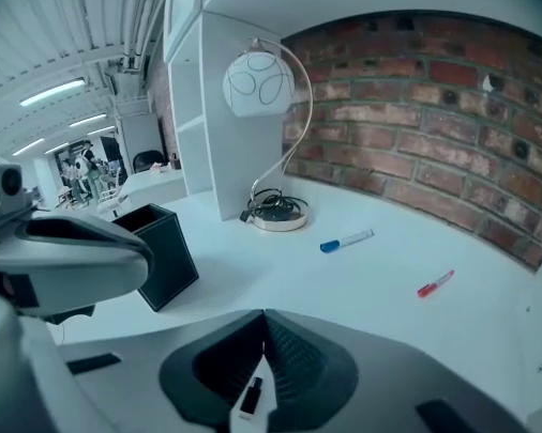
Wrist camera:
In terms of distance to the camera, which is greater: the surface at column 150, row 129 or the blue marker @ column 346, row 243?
It's the surface at column 150, row 129.
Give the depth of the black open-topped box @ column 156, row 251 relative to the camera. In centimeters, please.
The black open-topped box @ column 156, row 251 sits about 16.8 centimetres away.
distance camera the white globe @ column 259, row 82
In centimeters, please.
About 21.8 centimetres from the camera.
